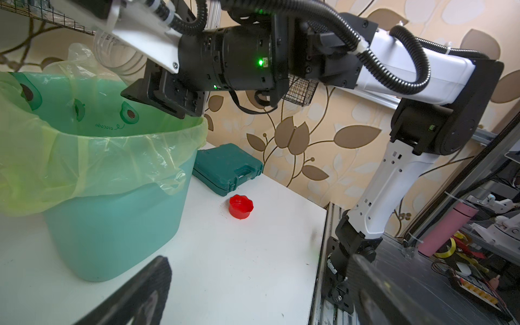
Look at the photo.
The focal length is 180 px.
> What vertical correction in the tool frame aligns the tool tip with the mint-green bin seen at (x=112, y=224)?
9.5 cm down
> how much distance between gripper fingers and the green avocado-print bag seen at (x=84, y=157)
20.1 cm
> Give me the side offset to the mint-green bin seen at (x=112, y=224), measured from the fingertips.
20.0 cm to the left
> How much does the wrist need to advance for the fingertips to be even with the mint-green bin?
12.1 cm
